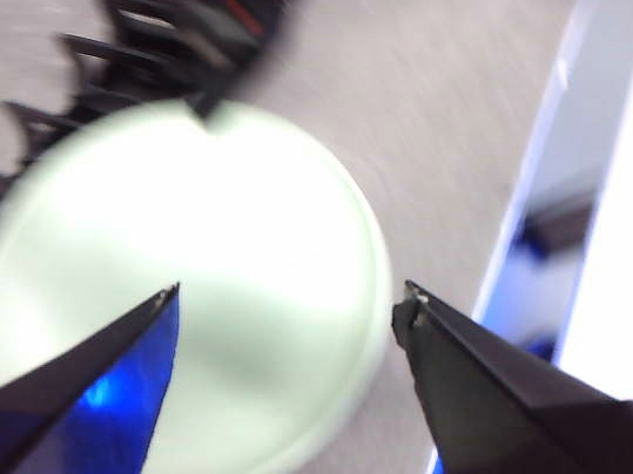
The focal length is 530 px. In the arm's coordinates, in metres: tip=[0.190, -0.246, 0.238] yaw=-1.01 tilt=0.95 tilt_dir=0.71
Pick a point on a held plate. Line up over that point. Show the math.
Held plate: at (247, 251)
Where the gripper would land: (368, 440)
Error right in the image ≈ -0.051 m
Error up in the image ≈ 0.080 m
Image right, in the arm's axes = (cos(yaw), sin(yaw)) = (cos(-1.01), sin(-1.01)) = (0.532, -0.847)
Image up, in the arm's axes = (-sin(yaw), cos(yaw)) = (0.847, 0.532)
Move = error right × image right + error up × image up = -0.051 × (0.532, -0.847) + 0.080 × (0.847, 0.532) = (0.041, 0.086) m
New position = tip + move = (0.190, -0.246) + (0.041, 0.086) = (0.231, -0.160) m
Distance to move = √(0.041² + 0.086²) = 0.095 m
Already lined up (within 0.02 m)? 0.095 ≥ 0.02, so no
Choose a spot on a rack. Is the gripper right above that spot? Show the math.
Rack: at (107, 65)
Where the gripper would land: (368, 440)
Error right in the image ≈ -0.198 m
Error up in the image ≈ 0.296 m
Image right, in the arm's axes = (cos(yaw), sin(yaw)) = (cos(-1.01), sin(-1.01)) = (0.532, -0.847)
Image up, in the arm's axes = (-sin(yaw), cos(yaw)) = (0.847, 0.532)
Move = error right × image right + error up × image up = -0.198 × (0.532, -0.847) + 0.296 × (0.847, 0.532) = (0.145, 0.325) m
New position = tip + move = (0.190, -0.246) + (0.145, 0.325) = (0.335, 0.079) m
Distance to move = √(0.145² + 0.325²) = 0.356 m
Lined up (within 0.02 m)? 0.356 ≥ 0.02, so no
